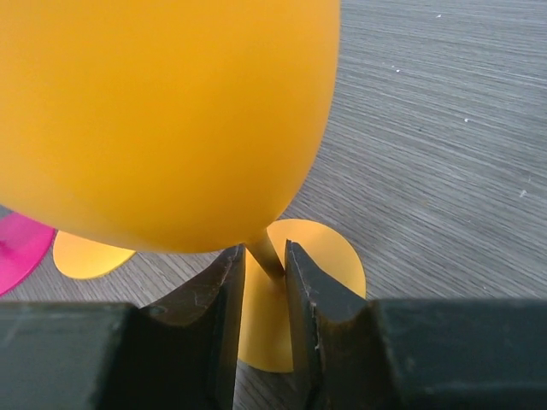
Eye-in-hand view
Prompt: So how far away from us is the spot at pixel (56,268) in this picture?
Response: 20.7 cm.

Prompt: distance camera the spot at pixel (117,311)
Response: 3.4 cm.

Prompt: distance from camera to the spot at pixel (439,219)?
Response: 15.7 cm.

